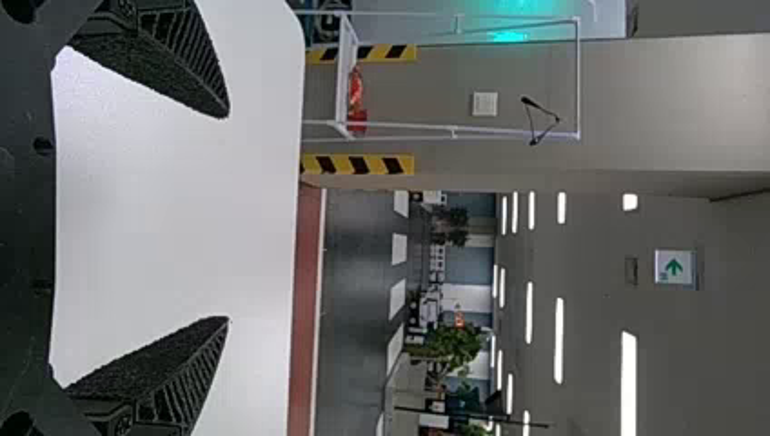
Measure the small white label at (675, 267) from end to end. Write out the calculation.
True size: about 22.5 cm
Endpoints: (675, 251), (675, 284)
Size in pixels = 284 - 251 = 33 px
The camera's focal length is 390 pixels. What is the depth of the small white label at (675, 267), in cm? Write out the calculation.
Depth = focal length * true size / size in pixels = 390 * 22.5 / 33 = 265.9 cm
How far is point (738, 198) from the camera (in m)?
2.336
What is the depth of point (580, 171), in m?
2.008
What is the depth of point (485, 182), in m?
2.402
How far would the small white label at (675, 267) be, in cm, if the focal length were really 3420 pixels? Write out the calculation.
Depth = focal length * true size / size in pixels = 3420 * 22.5 / 33 = 2331.8 cm
